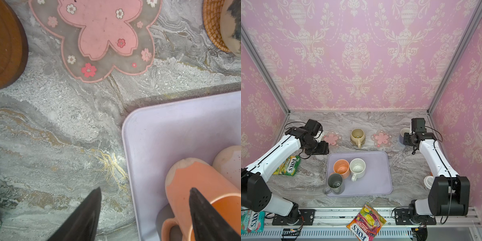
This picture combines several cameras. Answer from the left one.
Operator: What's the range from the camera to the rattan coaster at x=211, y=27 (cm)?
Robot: 17 centimetres
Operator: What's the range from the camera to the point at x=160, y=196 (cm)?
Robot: 24 centimetres
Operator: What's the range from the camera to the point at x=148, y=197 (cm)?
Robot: 24 centimetres
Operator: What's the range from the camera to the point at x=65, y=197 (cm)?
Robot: 24 centimetres
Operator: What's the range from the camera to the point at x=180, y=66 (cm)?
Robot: 19 centimetres
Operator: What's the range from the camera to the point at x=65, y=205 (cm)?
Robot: 24 centimetres
